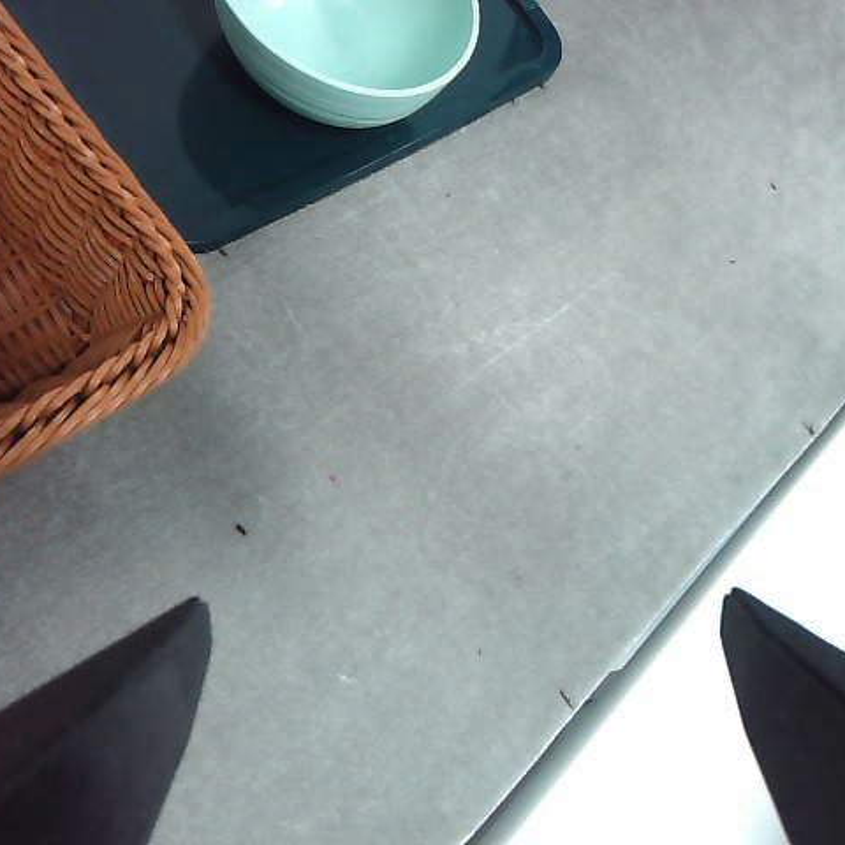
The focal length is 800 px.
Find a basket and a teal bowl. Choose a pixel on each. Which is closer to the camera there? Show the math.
Basket: at (51, 300), depth ≈ 30.9 cm
Teal bowl: at (347, 62), depth ≈ 40.5 cm
Compare the depths: 30.9 < 40.5
Closer to the camera: basket
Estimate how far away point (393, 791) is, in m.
0.315
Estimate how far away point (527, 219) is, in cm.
42.4
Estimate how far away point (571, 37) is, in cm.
47.7
